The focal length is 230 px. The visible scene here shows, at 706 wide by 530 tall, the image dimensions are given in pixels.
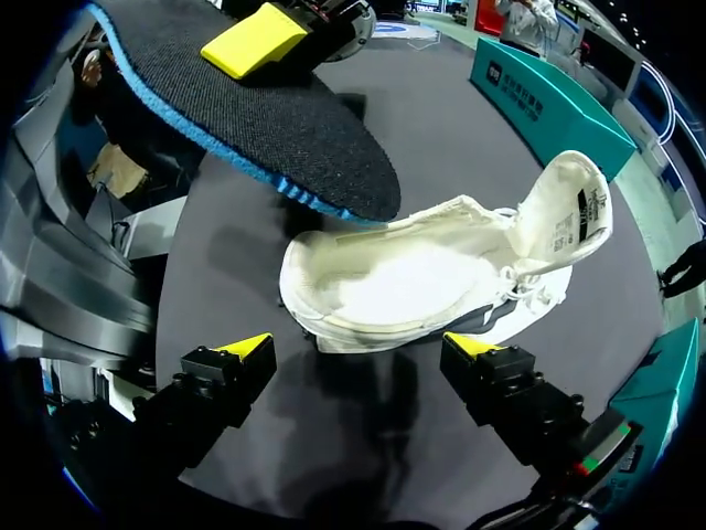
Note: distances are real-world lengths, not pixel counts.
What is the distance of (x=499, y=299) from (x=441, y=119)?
349 mm

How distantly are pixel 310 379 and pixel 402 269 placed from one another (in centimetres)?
13.0

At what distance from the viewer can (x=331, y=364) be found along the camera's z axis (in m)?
0.20

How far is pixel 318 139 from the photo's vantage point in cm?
7.6

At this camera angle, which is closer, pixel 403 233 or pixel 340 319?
pixel 340 319

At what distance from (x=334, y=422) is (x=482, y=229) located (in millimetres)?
204

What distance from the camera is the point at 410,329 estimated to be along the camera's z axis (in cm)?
12.8

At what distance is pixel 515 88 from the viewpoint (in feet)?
0.97

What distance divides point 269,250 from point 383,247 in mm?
145

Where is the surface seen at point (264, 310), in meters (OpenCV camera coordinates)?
(-0.096, 0.058, 0.221)

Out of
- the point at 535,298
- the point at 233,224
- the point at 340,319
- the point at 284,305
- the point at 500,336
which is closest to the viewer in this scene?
the point at 340,319

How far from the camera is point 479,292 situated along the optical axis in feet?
0.37

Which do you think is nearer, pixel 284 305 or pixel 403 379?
pixel 403 379

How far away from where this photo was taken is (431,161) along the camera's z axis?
0.30 m

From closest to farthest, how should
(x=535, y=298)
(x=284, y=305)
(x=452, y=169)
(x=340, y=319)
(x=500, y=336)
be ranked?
(x=340, y=319)
(x=535, y=298)
(x=500, y=336)
(x=284, y=305)
(x=452, y=169)

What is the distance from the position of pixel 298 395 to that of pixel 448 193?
28.4cm

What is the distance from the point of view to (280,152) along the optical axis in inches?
2.37

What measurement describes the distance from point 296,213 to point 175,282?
0.19m

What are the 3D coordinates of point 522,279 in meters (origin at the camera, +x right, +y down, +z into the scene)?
(0.103, 0.016, 0.120)

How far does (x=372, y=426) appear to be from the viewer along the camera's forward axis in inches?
6.62

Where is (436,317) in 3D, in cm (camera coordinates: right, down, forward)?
(4.4, 3.6, 12.3)

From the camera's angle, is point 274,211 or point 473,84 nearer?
point 274,211

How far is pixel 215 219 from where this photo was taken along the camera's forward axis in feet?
0.90
